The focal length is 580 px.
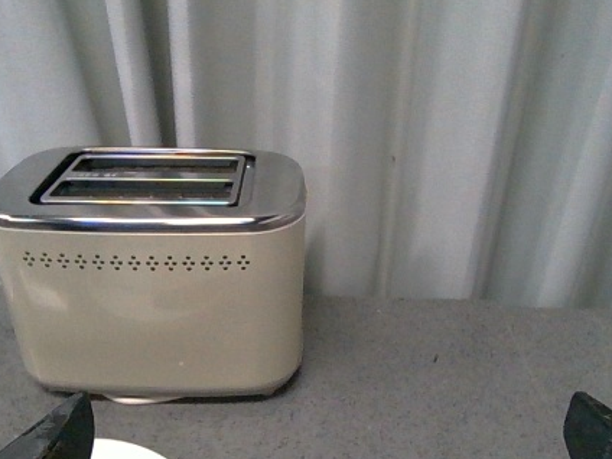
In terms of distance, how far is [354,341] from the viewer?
0.585 m

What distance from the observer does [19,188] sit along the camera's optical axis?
1.467ft

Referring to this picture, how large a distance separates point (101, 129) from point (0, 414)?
30.3 centimetres

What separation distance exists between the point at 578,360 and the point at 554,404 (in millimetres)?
82

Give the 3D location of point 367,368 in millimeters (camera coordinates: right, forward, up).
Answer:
(58, 544, -133)

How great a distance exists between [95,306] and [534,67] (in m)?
0.465

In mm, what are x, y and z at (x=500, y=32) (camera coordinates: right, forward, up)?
(171, 534, 173)

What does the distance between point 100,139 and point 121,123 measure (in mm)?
30

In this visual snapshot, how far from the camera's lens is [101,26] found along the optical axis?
0.558 m

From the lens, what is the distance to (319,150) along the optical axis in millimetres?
608

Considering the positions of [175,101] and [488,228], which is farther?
[488,228]

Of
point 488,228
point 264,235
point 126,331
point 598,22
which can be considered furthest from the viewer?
point 488,228

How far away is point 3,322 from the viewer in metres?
0.592

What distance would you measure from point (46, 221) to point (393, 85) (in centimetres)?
37.0

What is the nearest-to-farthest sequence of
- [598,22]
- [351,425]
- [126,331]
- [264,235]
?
1. [264,235]
2. [126,331]
3. [351,425]
4. [598,22]

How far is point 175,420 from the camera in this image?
0.473 metres

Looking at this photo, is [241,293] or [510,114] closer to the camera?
[241,293]

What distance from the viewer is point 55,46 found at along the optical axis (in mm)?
544

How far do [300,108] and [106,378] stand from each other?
32.8 cm

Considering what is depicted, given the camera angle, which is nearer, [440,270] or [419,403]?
[419,403]

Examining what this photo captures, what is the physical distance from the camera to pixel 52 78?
0.552 meters

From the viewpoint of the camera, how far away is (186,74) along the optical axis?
570 mm

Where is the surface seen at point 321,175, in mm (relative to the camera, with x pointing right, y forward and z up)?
(15, 618, 56)
